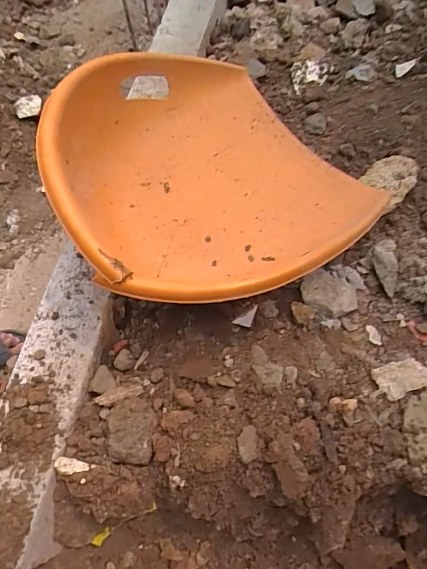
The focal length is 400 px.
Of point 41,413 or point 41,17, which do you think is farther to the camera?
point 41,17

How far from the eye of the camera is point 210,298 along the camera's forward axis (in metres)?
0.414

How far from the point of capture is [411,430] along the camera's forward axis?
0.447 m

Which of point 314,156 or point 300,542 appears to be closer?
point 300,542

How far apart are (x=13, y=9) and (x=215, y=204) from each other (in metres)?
1.181

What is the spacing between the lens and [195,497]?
1.525ft

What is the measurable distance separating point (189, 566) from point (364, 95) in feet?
2.482

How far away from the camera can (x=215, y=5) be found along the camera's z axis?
0.762m

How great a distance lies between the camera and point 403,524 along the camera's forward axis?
1.622 feet

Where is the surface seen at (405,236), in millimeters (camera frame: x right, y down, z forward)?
(267, -66, 555)

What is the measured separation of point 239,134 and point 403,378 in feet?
1.404

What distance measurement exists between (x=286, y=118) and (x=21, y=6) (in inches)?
43.29

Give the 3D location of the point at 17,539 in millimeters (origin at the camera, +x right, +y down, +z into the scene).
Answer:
(-206, 268, 422)

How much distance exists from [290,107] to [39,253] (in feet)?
2.323

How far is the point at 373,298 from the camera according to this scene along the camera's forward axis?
531mm

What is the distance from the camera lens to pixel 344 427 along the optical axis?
0.447m

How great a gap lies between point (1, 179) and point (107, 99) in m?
0.647

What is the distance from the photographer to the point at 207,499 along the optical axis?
46.3cm

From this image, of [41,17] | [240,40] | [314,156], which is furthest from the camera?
[41,17]

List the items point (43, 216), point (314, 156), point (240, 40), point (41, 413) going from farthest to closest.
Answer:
point (43, 216), point (240, 40), point (314, 156), point (41, 413)

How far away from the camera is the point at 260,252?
545 millimetres

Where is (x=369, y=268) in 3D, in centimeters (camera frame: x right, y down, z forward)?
(20.9, -2.2, 53.6)
